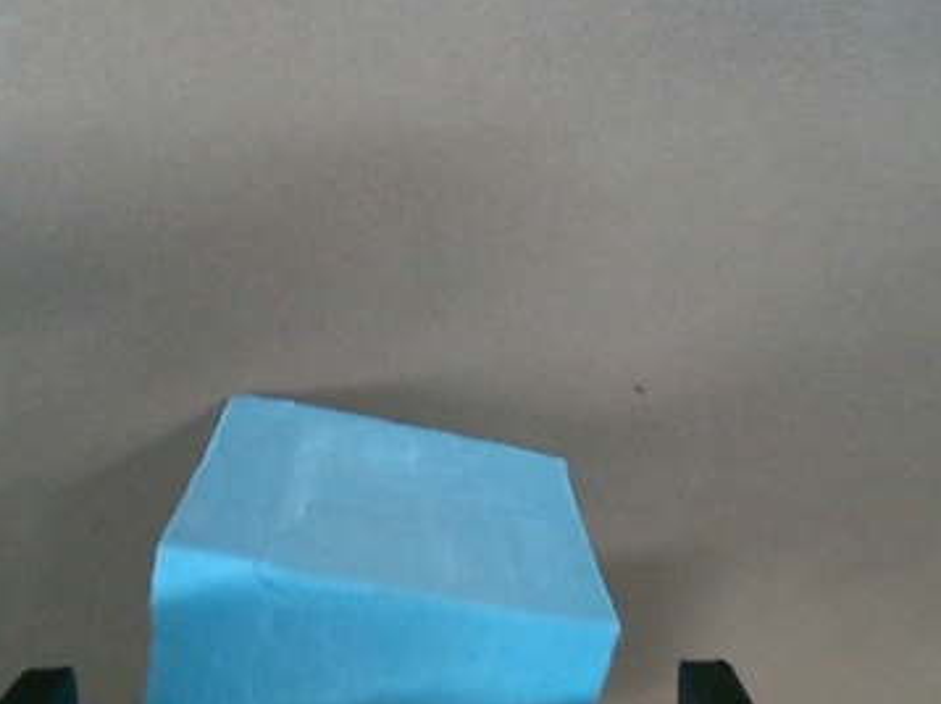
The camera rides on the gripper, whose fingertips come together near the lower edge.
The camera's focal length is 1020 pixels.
1. In this wrist-cam shot, should you move up or down to point straight at the blue block?
Up, toward the blue block.
2. Tell me the sideways distance I'd have to cover to line up with the blue block. (in cm)
Should be 0.3 cm to the right.
